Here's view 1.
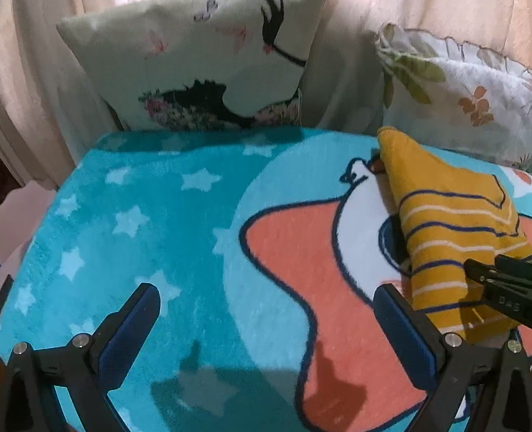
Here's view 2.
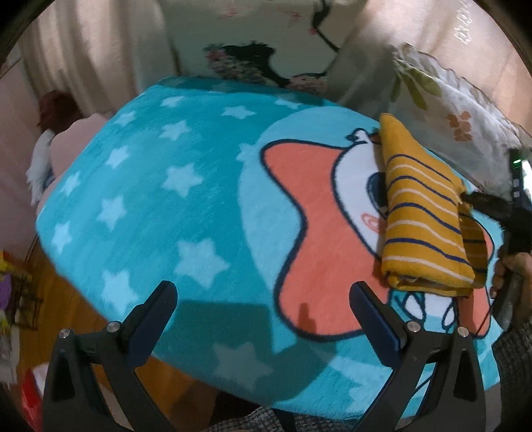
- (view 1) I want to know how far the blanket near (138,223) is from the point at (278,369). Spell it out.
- twenty-five centimetres
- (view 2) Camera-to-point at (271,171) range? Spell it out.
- twenty-seven centimetres
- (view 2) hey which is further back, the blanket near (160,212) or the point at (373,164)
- the point at (373,164)
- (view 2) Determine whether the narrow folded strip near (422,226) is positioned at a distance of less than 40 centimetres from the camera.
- yes
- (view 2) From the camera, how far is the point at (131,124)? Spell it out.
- thirty-one centimetres
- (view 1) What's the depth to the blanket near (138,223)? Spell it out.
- thirty-one centimetres
